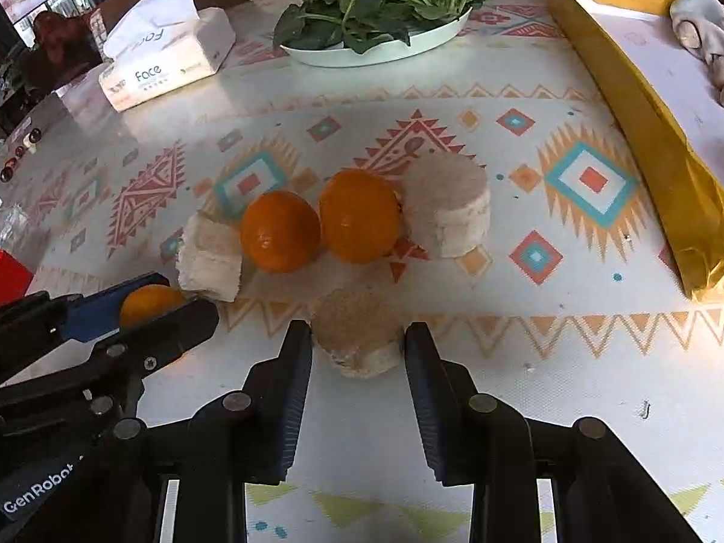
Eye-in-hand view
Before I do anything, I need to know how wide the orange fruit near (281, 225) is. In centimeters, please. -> 3.3cm
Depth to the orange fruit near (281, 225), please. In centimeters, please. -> 13.9cm
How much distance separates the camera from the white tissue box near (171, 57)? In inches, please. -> 11.7in
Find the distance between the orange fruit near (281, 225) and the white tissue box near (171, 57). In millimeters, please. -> 276mm
